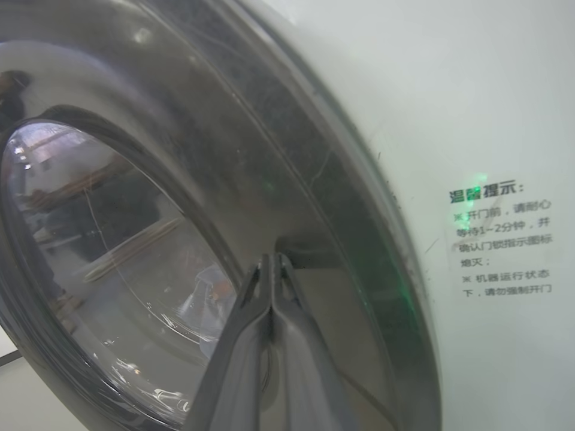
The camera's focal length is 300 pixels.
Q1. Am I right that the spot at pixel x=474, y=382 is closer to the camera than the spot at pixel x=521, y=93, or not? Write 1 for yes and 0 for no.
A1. 0

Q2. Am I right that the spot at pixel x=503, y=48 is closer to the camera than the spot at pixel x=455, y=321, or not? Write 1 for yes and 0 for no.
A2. 1

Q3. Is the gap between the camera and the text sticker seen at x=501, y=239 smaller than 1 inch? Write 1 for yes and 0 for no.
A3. 0

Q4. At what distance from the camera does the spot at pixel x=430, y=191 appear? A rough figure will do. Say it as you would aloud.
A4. four inches

